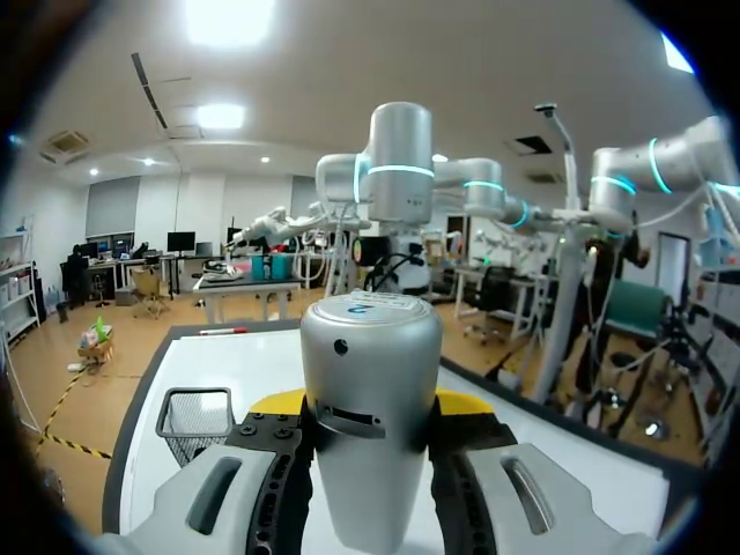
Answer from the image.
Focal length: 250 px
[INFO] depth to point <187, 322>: 96.2 in.
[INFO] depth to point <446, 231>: 209.2 in.
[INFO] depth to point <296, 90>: 74.5 in.
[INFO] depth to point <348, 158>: 15.6 in.
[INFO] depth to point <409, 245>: 13.2 in.
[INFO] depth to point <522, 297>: 102.7 in.
